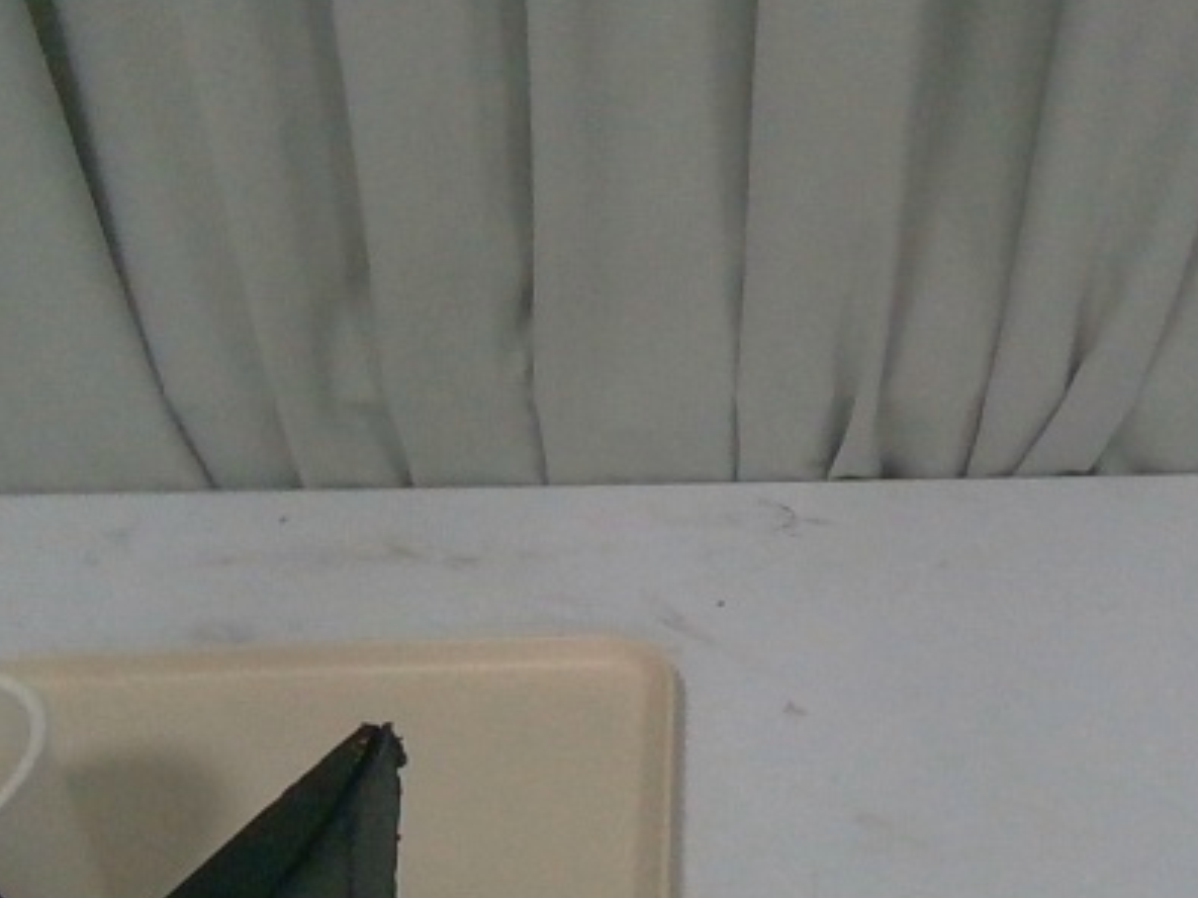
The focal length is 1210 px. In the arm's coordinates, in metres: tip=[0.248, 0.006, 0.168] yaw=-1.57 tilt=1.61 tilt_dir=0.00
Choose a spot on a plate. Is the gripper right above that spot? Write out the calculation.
Plate: pixel (520, 872)
Where the gripper would land: below the picture
Offset right in the picture ~ -0.092 m
Offset up in the picture ~ 0.227 m
Picture right, in the arm's axes = (cos(yaw), sin(yaw)) = (cos(-1.57), sin(-1.57)) = (0.001, -1.000)
Picture up, in the arm's axes = (-sin(yaw), cos(yaw)) = (1.000, 0.001)
Move = offset right * picture right + offset up * picture up = -0.092 * (0.001, -1.000) + 0.227 * (1.000, 0.001) = (0.227, 0.092) m
New position = tip + move = (0.248, 0.006) + (0.227, 0.092) = (0.475, 0.098) m
Distance to move = sqrt(0.227**2 + 0.092**2) = 0.245 m
Lined up (within 0.02 m)? 0.245 >= 0.02, so no
